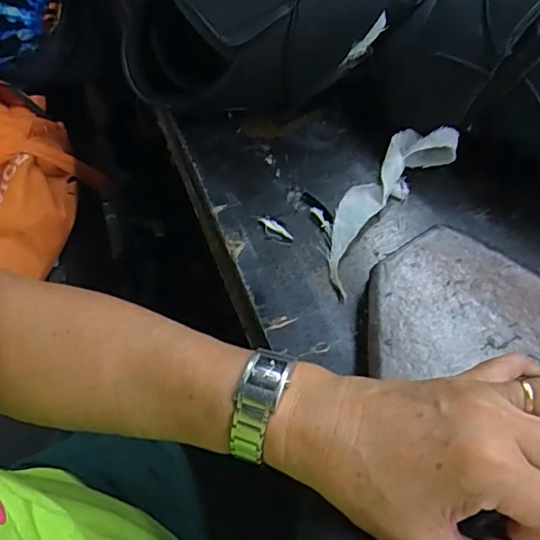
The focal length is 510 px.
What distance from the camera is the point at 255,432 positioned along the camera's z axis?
24.1 centimetres

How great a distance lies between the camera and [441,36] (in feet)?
1.177

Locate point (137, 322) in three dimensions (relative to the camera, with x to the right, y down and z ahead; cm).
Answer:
(-7.3, 2.9, 28.0)

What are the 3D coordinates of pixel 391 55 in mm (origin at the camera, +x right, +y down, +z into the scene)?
(91, -161, 385)

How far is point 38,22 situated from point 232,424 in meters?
0.641

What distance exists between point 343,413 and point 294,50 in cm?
27.0

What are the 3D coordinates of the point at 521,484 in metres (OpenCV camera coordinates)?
(0.099, 0.085, 0.201)

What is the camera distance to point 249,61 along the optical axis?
1.244ft

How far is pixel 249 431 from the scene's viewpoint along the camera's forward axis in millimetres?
243

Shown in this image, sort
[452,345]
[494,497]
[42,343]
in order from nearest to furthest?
[494,497]
[42,343]
[452,345]

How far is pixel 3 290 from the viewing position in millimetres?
285

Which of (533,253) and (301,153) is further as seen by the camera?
(301,153)

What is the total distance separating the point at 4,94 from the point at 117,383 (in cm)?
59.3

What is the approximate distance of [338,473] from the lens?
22.5 cm

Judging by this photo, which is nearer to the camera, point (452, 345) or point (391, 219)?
point (452, 345)

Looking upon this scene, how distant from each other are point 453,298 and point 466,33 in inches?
7.13

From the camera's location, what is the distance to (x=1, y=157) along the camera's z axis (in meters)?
0.587

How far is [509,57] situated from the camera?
13.13 inches

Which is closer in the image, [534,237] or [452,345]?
[452,345]

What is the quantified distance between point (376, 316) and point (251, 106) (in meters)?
0.204

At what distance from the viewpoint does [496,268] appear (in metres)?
0.342

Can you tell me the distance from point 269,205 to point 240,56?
11.0 centimetres

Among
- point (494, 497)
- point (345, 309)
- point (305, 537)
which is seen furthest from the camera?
point (345, 309)
